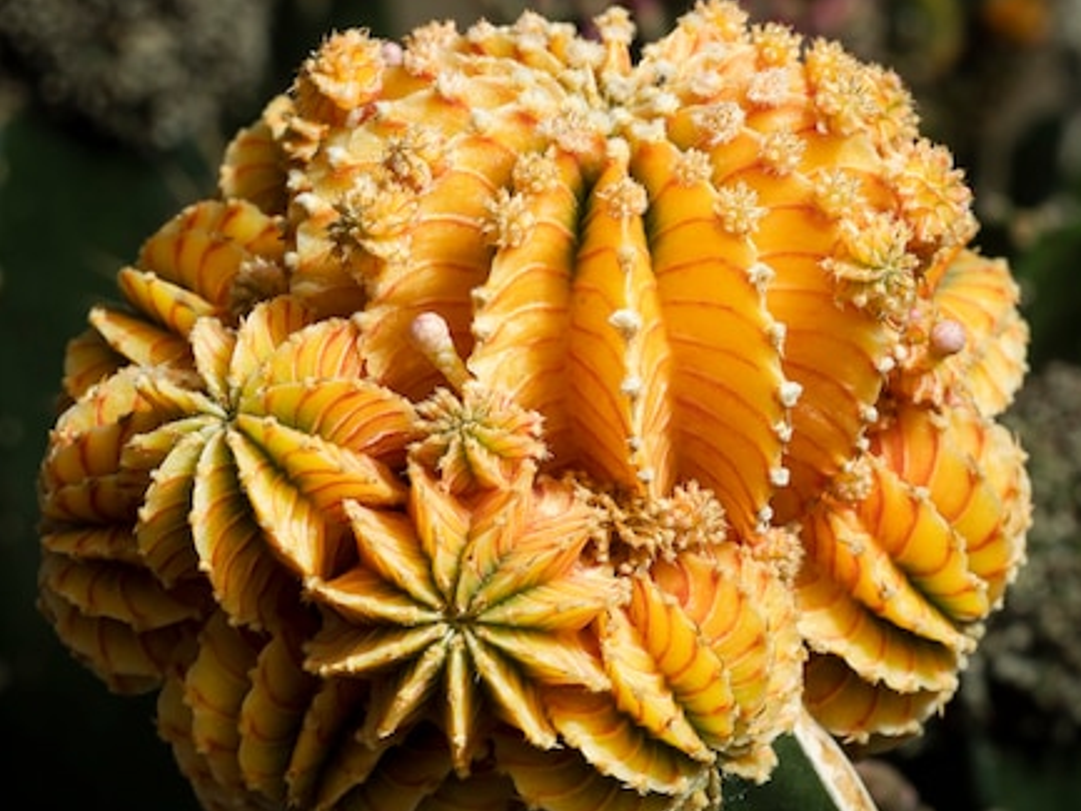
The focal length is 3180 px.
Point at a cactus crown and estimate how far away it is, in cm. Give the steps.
Position in the image: (542, 440)
Opposite edges: (48, 612), (1007, 275)
Size in pixels = sqrt((1007 - 48)**2 + (612 - 275)**2) = 1016 px
Real size ~ 7.0 cm
Depth = focal length * real size / size in pixels = 3180 * 7.0 / 1016 = 21.9 cm
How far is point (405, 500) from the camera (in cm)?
21.6
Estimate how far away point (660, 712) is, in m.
0.213
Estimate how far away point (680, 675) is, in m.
0.215
